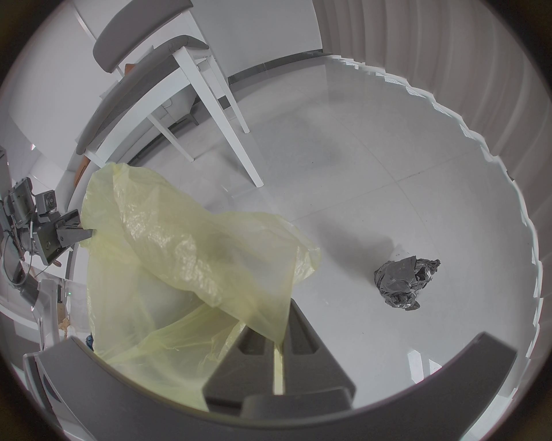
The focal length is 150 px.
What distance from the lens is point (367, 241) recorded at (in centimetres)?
32.7

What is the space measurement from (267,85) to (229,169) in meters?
0.938

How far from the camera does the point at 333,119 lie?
539 mm

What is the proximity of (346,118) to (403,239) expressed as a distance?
1.752 ft

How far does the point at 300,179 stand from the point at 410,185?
342 mm

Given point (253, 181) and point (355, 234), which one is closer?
point (355, 234)

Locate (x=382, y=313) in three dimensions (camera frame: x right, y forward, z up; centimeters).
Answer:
(24.1, 25.4, -20.8)

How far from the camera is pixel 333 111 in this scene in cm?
56.6

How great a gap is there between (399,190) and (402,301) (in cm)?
31.6

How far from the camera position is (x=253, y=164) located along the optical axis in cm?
54.3

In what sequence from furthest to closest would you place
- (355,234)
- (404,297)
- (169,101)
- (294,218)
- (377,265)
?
(169,101), (294,218), (355,234), (377,265), (404,297)

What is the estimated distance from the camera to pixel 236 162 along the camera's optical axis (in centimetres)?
58.5

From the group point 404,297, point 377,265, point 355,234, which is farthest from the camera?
point 355,234

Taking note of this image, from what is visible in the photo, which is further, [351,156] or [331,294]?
[351,156]

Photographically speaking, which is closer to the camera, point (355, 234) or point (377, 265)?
point (377, 265)

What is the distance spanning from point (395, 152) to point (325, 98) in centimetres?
49.8

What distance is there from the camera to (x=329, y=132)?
0.510 meters

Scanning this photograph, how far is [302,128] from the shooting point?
22.11 inches

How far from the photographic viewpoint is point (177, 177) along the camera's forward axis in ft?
2.271

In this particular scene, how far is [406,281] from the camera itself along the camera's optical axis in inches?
6.09

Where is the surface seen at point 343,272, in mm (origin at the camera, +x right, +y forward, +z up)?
(160, 319, -119)

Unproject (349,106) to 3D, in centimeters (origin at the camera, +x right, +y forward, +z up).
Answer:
(35.5, 55.7, 54.8)

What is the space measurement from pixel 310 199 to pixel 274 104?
2.286 feet
